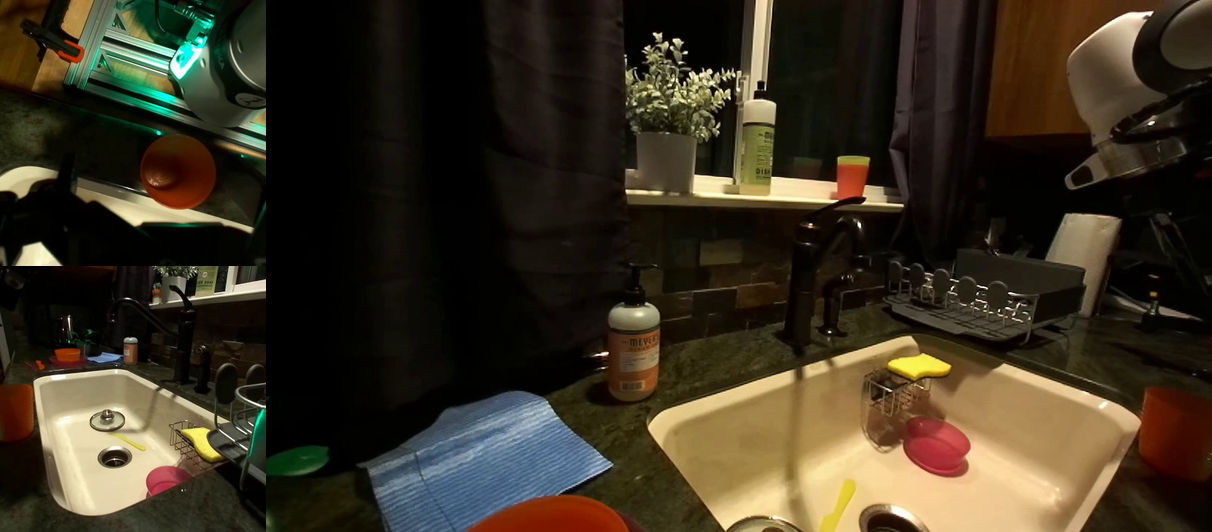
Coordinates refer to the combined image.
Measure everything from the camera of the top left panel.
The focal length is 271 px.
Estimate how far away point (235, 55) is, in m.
0.29
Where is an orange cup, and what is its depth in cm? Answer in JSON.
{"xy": [178, 171], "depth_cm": 35.4}
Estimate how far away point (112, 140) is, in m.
0.36
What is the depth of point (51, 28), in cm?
43.7
